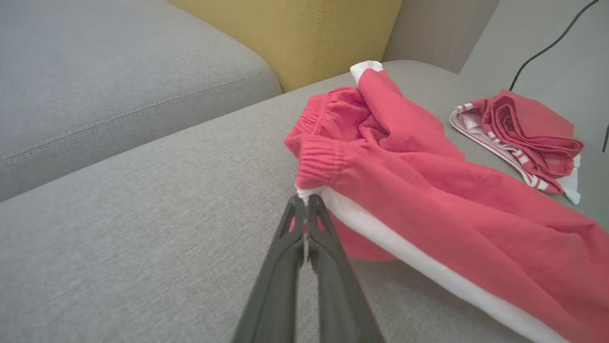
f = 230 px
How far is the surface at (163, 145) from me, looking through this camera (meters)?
Close to 0.241 m.
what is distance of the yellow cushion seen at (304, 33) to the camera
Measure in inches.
Around 17.8 in.
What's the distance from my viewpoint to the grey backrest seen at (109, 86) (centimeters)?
Its depth is about 32.6 cm.
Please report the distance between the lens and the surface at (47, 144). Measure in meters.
Approximately 0.273 m.
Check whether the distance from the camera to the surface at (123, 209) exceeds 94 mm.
Yes
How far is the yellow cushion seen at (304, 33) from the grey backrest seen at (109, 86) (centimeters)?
34.6 cm
